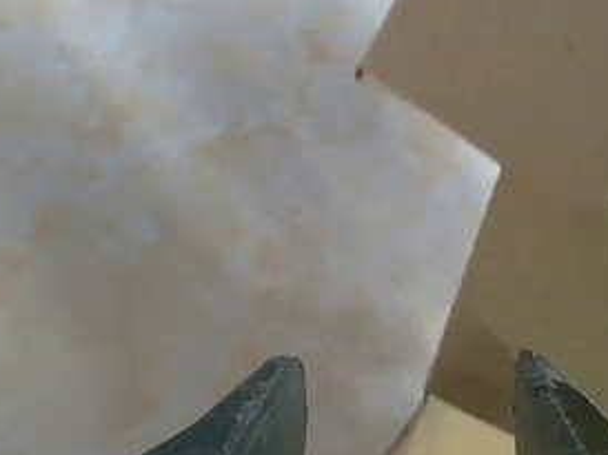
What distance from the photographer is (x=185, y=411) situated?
0.316 metres

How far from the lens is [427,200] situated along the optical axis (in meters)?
0.422

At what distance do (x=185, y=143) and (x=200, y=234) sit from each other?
38 mm

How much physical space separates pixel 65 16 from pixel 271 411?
0.264 m

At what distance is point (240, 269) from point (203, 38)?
102mm

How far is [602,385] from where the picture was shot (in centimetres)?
18.1

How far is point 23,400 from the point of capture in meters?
0.287

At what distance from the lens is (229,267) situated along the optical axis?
1.141 ft

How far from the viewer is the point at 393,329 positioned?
383mm

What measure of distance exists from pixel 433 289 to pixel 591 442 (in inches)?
12.19

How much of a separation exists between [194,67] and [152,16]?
0.026 m

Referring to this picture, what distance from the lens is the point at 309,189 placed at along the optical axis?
1.255ft

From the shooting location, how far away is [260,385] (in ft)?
0.423

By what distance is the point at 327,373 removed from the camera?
35.6 cm

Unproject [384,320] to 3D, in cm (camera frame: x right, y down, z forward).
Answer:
(3.6, 4.1, 38.2)

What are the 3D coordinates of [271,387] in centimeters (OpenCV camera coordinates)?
(-0.4, 2.3, 12.5)

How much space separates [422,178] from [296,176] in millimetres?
76

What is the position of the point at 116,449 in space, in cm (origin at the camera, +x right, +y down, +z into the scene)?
(-6.3, 7.5, 29.9)
